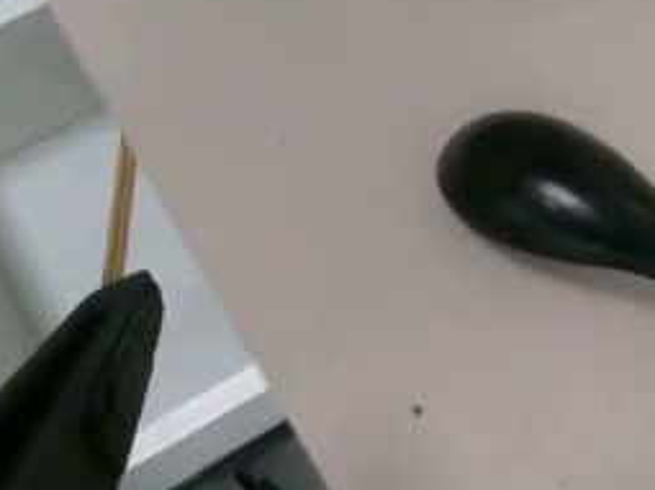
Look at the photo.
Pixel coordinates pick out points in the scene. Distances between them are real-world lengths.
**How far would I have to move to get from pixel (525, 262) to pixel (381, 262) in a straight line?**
0.039 meters

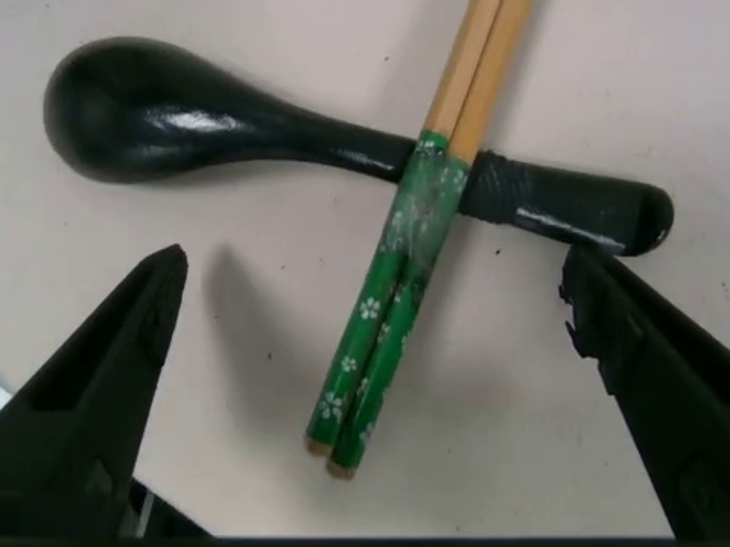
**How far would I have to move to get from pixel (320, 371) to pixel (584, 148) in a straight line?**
0.092 meters

